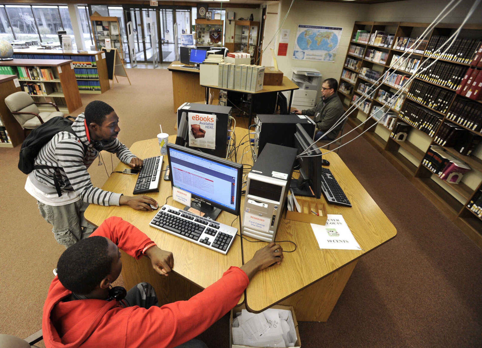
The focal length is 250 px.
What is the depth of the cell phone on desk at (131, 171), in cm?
192.0
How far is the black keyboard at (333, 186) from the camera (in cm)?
184.0
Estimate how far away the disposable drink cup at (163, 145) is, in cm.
217.8
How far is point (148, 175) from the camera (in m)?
1.824
